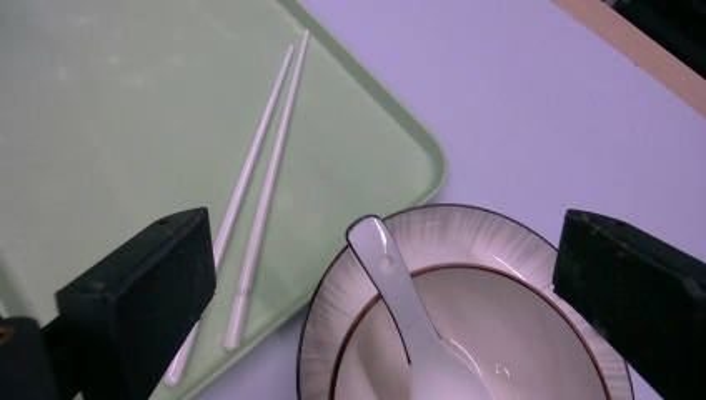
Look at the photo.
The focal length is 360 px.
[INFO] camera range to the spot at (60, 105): 245 millimetres
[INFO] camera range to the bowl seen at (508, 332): 180 millimetres
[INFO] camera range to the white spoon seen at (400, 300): 151 millimetres
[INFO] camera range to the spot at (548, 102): 313 millimetres
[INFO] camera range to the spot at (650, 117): 323 millimetres
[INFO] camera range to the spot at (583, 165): 290 millimetres
